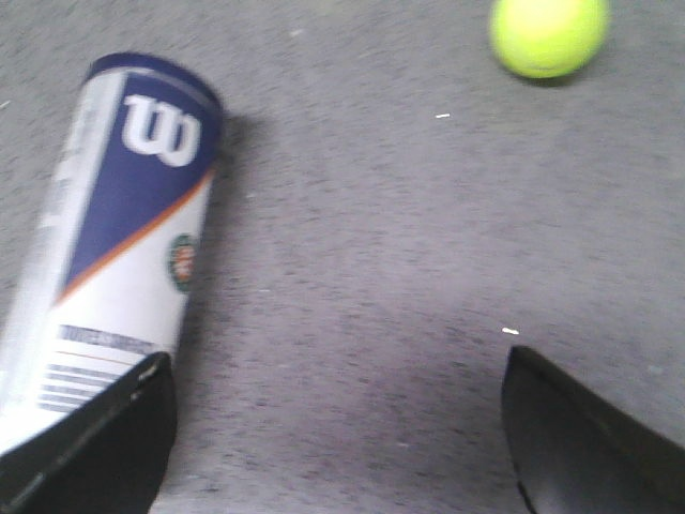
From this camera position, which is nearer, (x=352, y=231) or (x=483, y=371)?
(x=483, y=371)

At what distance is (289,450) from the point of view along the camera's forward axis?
0.889ft

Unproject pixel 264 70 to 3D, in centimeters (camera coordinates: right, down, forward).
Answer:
(-5.1, -12.0, 36.5)

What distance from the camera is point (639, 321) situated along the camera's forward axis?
299 mm

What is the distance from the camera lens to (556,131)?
13.73 inches

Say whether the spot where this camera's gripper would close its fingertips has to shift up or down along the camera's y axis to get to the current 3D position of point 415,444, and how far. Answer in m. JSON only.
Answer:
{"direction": "down", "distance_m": 0.071}

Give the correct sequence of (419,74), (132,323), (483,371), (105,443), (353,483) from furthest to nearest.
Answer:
1. (419,74)
2. (483,371)
3. (353,483)
4. (132,323)
5. (105,443)

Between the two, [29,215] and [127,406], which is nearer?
[127,406]

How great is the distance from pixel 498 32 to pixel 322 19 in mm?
124

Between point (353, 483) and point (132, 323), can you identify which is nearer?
point (132, 323)

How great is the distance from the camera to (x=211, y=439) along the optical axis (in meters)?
0.273

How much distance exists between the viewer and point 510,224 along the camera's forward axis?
1.056 feet

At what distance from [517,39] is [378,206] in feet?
0.446

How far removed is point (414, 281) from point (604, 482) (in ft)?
0.759

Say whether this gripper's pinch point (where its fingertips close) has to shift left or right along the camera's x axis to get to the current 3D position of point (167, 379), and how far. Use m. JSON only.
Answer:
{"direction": "left", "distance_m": 0.037}

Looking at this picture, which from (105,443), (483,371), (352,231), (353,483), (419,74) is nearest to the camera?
(105,443)

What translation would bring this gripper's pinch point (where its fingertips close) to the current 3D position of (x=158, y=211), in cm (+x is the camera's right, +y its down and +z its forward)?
(-8.9, -4.8, 13.7)

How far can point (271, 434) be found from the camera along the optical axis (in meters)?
0.274

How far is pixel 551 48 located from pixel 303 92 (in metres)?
0.159

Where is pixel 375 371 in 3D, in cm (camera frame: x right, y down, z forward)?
(2.0, 6.9, 28.7)

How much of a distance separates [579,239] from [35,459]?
310 mm

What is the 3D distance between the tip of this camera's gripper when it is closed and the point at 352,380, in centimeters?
17.3

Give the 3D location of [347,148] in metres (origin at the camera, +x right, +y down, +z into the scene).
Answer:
(0.005, -0.062, 0.341)

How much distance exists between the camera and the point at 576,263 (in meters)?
0.313

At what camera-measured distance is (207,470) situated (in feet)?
0.877

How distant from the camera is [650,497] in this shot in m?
0.065

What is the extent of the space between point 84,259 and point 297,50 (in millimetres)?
215
